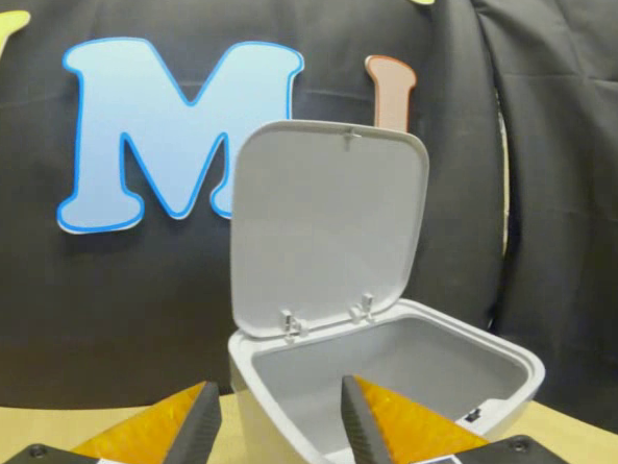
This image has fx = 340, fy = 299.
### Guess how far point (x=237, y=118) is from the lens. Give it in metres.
Around 0.464 m.

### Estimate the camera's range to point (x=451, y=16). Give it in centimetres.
Its depth is about 63.7 cm.

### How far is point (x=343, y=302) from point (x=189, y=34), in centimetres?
I get 47.4 cm.

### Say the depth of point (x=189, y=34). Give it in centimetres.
Roughly 39.7 cm.

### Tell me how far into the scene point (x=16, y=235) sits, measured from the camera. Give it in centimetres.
Close to 33.1 cm.

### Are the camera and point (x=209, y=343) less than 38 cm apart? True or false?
false

